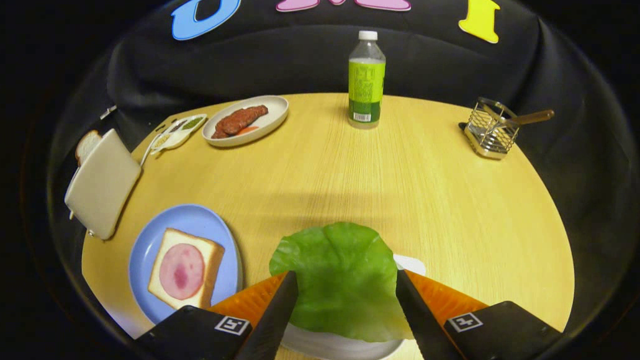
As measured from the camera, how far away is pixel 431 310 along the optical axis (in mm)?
70

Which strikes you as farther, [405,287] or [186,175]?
[186,175]

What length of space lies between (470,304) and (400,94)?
2.080 feet

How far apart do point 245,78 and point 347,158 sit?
50.5cm

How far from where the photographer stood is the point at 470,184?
24.0 cm

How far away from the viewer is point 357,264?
0.138 metres

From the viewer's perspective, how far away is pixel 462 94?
0.485 metres

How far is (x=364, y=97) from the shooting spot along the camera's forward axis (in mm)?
313

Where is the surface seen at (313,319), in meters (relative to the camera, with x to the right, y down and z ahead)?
(-0.009, 0.117, 0.116)

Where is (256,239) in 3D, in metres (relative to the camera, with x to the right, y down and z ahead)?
(-0.074, 0.075, 0.216)

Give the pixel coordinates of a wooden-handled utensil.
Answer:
[529,118]

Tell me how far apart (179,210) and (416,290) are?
284 millimetres

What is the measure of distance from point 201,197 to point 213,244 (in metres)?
0.119

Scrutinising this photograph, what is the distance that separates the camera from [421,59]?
17.07 inches

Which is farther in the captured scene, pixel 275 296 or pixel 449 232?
pixel 449 232

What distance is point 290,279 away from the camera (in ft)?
0.403

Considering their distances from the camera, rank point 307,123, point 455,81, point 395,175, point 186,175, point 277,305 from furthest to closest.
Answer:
1. point 455,81
2. point 307,123
3. point 186,175
4. point 395,175
5. point 277,305

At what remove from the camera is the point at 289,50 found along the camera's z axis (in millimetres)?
465

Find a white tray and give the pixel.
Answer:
[343,349]
